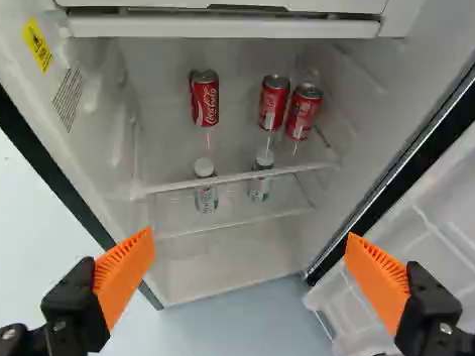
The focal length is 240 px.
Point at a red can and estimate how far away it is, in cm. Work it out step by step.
Position in the image: (275, 88)
Endpoints: (269, 131), (277, 75)
Apparent size = √((277 − 269)² + (131 − 75)²) = 57 px
Actual size ≈ 11.1 cm
Depth = focal length × actual size ÷ apparent size = 240 × 11.1 ÷ 57 = 46.7 cm
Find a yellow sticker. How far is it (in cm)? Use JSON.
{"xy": [31, 32], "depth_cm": 17.1}
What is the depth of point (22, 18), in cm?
16.1
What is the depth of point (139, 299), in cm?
62.5
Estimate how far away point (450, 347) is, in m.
0.10
